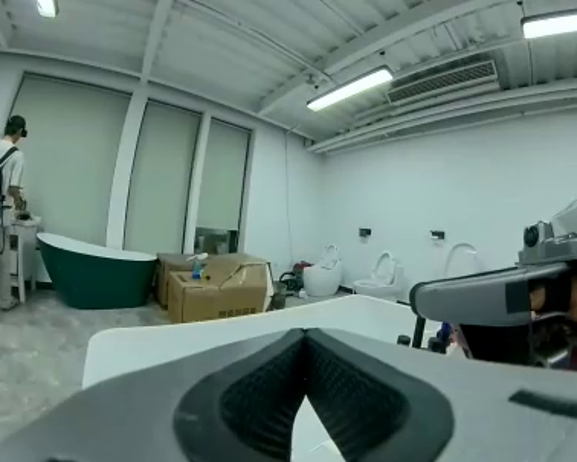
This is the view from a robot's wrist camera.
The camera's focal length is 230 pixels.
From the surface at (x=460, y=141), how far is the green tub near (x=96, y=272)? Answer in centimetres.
The distance is about 451.2cm.

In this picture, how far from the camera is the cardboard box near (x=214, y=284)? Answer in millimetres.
Around 1960mm.

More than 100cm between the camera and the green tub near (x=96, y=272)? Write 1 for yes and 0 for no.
1

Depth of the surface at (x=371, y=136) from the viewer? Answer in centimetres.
Approximately 337.7cm.

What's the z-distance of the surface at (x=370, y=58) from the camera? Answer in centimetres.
About 213.1cm.

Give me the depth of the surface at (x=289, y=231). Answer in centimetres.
Depth: 416.6cm.

